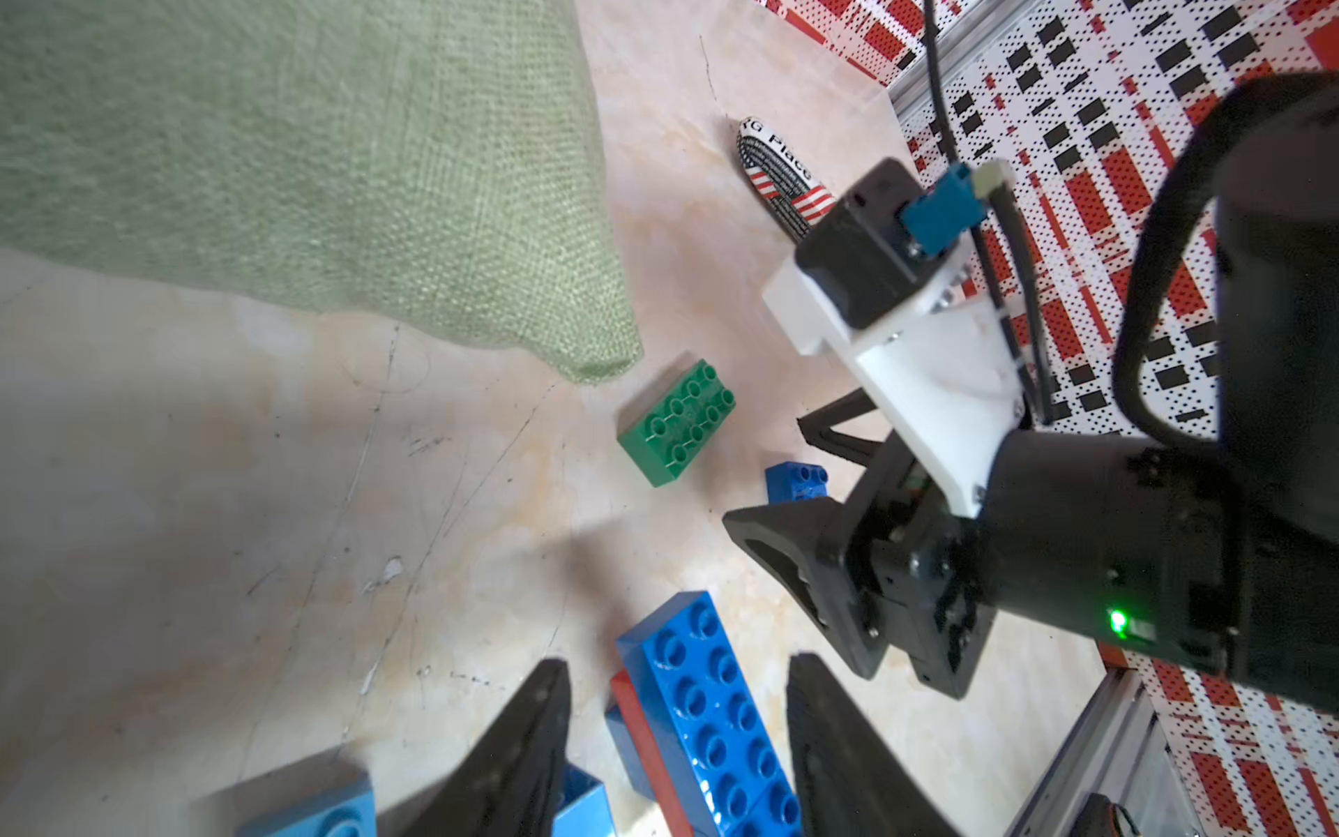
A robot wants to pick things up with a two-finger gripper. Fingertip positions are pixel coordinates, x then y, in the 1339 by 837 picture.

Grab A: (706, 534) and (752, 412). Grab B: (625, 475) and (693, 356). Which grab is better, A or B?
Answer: B

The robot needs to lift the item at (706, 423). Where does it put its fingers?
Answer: [[643, 382], [705, 465]]

